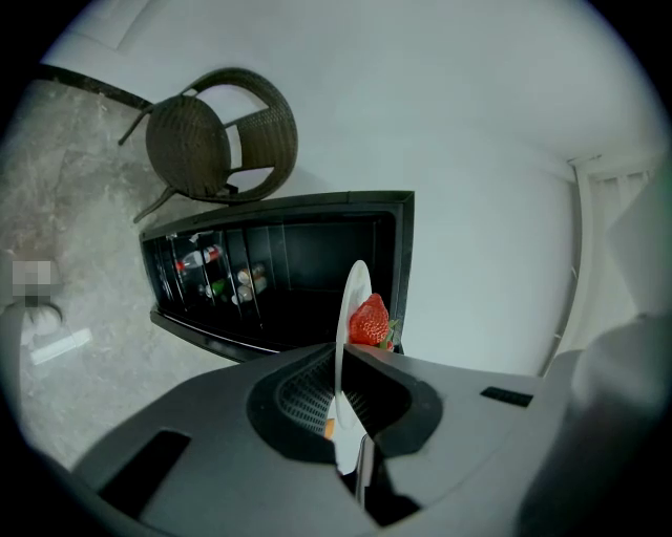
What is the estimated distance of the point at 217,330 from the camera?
16.68 inches

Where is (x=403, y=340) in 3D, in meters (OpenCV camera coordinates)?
(0.420, 0.461, 0.908)

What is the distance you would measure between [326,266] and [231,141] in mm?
747

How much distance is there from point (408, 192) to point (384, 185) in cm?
62.3

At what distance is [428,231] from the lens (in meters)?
0.765

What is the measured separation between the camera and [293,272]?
636 mm

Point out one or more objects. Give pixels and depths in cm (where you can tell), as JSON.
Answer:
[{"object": "plate", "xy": [353, 304]}, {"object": "strawberry", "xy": [371, 320], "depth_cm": 12.0}]

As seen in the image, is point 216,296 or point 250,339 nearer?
point 250,339

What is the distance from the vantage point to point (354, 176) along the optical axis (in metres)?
0.779

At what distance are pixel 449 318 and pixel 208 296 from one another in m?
1.304

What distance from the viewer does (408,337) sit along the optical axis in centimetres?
89.9

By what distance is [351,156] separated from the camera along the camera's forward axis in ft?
2.475

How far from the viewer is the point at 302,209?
10.76 inches

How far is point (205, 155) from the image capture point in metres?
0.429

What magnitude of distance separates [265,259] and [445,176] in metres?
0.993

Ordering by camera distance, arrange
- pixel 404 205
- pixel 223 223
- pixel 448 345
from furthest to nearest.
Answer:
1. pixel 448 345
2. pixel 223 223
3. pixel 404 205

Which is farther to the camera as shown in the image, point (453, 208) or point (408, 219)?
point (453, 208)

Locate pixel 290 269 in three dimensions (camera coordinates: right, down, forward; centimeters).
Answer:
(-19.3, 0.6, 63.5)
